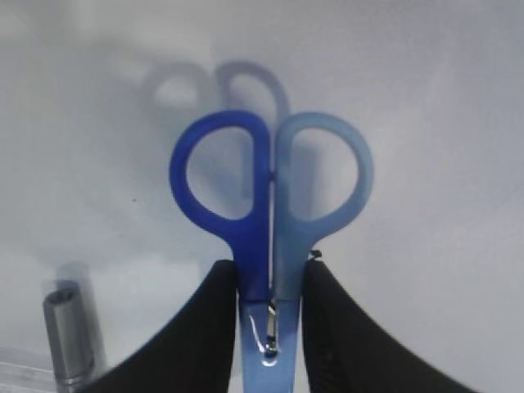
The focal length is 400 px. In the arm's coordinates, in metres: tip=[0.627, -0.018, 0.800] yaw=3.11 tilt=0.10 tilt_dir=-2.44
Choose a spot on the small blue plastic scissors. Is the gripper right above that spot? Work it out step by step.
Small blue plastic scissors: at (268, 306)
Going straight down, the gripper lands at: (270, 289)
Error right in the image ≈ -0.001 m
Error up in the image ≈ -0.003 m
Image right, in the arm's axes = (cos(yaw), sin(yaw)) = (cos(3.11), sin(3.11)) = (-1.000, 0.032)
Image up, in the arm's axes = (-sin(yaw), cos(yaw)) = (-0.032, -1.000)
Move = error right × image right + error up × image up = -0.001 × (-1.000, 0.032) + (-0.003) × (-0.032, -1.000) = (0.001, 0.003) m
Target = tip + move = (0.627, -0.018) + (0.001, 0.003) = (0.628, -0.015) m
Length of the move = √(0.001² + 0.003²) = 0.003 m
Lined up (within 0.02 m)? 0.003 < 0.02, so yes
